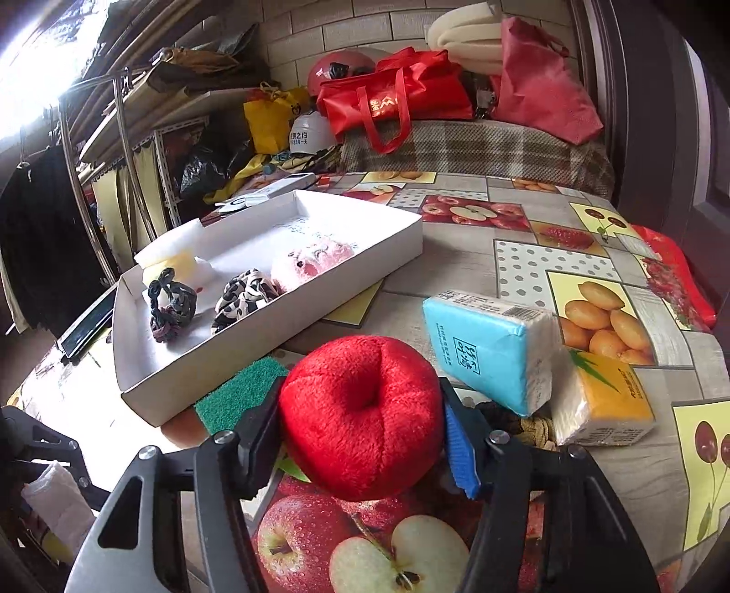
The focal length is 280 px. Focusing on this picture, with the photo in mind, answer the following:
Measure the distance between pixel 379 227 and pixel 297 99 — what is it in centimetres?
88.9

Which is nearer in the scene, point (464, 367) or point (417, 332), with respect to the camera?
point (464, 367)

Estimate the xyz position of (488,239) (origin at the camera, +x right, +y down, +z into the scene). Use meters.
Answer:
(0.151, -0.082, 0.303)

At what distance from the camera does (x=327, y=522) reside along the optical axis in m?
0.107

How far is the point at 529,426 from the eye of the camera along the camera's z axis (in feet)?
0.373

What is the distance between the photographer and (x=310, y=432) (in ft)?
0.277

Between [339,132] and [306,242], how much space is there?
520 millimetres

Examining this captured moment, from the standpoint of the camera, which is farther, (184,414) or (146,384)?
(184,414)

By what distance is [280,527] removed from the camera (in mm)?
106

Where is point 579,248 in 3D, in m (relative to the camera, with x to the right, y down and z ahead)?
(0.272, -0.076, 0.268)

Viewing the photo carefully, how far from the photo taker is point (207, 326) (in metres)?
0.232

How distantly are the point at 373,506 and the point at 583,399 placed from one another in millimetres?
112

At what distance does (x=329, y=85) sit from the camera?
24.13 inches

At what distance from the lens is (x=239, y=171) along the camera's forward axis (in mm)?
900

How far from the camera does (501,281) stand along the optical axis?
241 millimetres

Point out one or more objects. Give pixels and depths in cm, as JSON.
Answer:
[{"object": "black-and-white scrunchie", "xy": [244, 294], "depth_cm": 20.0}, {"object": "red plush apple", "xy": [361, 415], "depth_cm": 8.7}, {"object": "white cardboard box", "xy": [258, 333], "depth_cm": 18.3}, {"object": "fruit-print tablecloth", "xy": [525, 256], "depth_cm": 26.9}, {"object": "pink plush", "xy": [313, 265], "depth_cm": 21.6}, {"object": "blue tissue pack", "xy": [484, 351], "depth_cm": 12.0}]

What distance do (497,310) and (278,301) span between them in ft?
0.443

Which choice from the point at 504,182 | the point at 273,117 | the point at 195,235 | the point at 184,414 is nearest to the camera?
the point at 184,414
